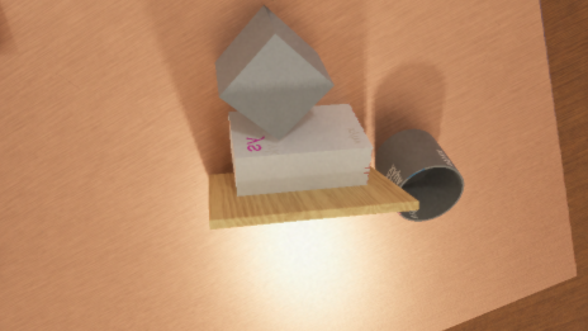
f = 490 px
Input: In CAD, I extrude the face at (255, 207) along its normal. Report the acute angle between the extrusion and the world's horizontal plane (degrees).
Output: 22°
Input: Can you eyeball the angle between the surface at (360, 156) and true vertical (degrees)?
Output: 90°
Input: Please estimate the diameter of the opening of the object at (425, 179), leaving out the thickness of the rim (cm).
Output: 5.4 cm
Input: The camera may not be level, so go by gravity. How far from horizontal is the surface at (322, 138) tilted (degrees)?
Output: 90°
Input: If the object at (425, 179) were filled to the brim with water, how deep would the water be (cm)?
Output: 4.8 cm
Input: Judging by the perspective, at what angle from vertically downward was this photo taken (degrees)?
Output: 37°
